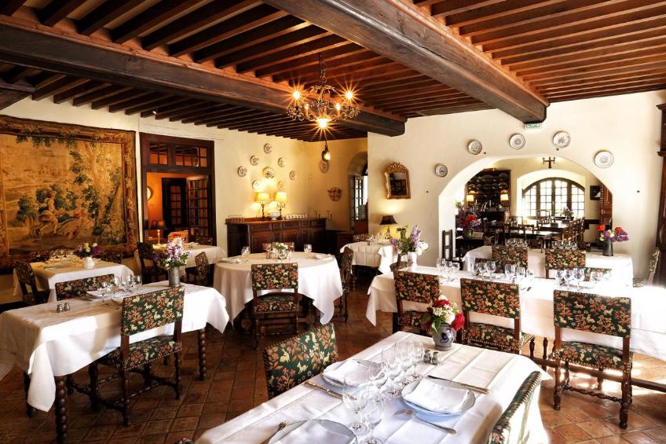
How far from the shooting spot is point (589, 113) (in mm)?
6403

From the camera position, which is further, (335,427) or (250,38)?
(250,38)

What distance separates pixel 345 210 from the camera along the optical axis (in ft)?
35.9

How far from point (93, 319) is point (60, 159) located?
4.96 meters

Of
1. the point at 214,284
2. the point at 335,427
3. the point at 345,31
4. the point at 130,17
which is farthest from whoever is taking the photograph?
the point at 214,284

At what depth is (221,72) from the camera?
4990mm

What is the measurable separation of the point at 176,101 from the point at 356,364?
5892mm

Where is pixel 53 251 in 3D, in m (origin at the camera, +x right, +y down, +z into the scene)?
(-4.28, 0.45, 6.71)

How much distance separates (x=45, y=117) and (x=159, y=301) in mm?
5277

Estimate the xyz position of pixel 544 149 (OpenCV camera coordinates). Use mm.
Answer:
(3541, -1206, 6784)

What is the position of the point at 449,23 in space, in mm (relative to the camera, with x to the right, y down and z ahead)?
(1023, -1729, 3592)

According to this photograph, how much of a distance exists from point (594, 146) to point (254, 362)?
597cm

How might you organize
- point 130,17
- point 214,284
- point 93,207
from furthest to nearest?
point 93,207 > point 214,284 > point 130,17

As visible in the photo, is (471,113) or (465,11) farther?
(471,113)

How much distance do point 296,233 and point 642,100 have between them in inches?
287

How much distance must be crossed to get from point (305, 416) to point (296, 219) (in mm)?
8513

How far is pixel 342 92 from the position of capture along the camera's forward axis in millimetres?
5930

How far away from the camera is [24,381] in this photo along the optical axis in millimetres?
3572

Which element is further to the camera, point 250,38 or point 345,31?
point 250,38

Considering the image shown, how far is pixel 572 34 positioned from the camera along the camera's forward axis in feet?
12.3

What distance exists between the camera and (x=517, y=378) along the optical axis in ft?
6.57

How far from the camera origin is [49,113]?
6.93 metres

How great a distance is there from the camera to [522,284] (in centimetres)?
378
